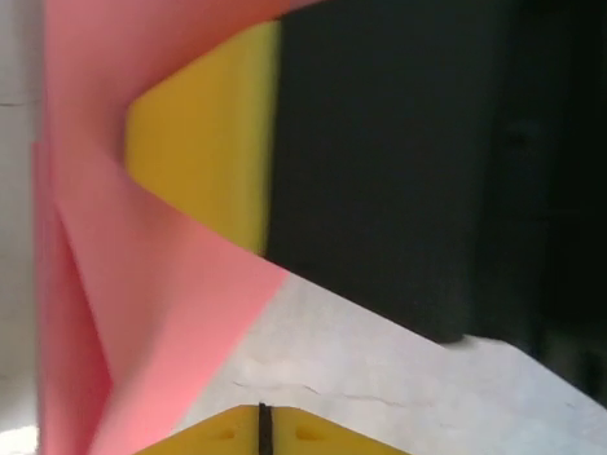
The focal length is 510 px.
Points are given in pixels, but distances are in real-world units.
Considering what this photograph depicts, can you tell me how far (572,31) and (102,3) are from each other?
80 millimetres

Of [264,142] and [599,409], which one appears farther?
[599,409]

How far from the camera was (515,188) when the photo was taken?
0.076 metres

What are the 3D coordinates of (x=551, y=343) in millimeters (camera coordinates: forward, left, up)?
(83, -39, -18)

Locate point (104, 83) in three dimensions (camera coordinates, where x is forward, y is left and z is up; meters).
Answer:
(0.098, 0.039, 0.028)

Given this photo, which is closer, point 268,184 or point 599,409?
point 268,184

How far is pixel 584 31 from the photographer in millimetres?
74

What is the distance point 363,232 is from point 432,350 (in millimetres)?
141

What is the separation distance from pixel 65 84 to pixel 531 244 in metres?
0.086

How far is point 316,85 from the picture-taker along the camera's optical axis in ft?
0.242

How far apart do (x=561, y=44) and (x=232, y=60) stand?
0.047 meters

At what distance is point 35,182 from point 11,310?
0.081 ft

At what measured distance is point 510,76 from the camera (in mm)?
72

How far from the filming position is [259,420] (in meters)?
0.081

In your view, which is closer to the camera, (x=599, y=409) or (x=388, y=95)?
(x=388, y=95)

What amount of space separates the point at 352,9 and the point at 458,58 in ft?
0.053

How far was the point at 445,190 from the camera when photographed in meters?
0.073

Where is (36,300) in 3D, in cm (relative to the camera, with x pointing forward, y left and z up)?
(9.4, 5.2, -1.4)

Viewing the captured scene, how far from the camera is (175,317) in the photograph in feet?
0.384

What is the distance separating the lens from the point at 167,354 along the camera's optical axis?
117 millimetres

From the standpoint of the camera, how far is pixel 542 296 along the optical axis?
0.269ft
